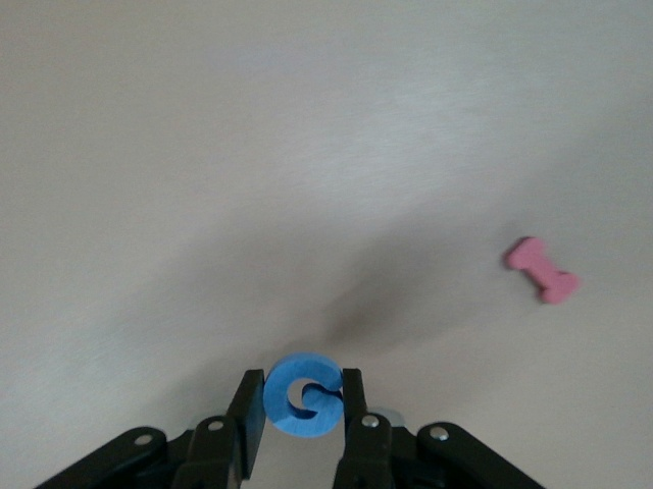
Prompt: how far is the pinkish-red letter @ (542, 271) from the point at (429, 144) in real life
Tell me briefly.
Response: The 3D distance between the point at (429, 144) and the pinkish-red letter @ (542, 271) comes to 7.7 cm.

Prompt: Guess how far the pinkish-red letter @ (542, 271) is from the lens. Tell me briefly.
Response: The camera is separated from the pinkish-red letter @ (542, 271) by 17.8 cm.

Prompt: How much distance separates the camera from the point at (414, 67)? Tell me briefly.
Response: In this image, the depth of the point at (414, 67) is roughly 17.7 cm.

Prompt: What is the depth value of the point at (429, 144)? Tell me briefly.
Response: From the lens, the point at (429, 144) is about 18.0 cm away.

Prompt: How far back from the lens is the point at (116, 43)? Tell me briefly.
Response: The camera is separated from the point at (116, 43) by 18.0 cm.

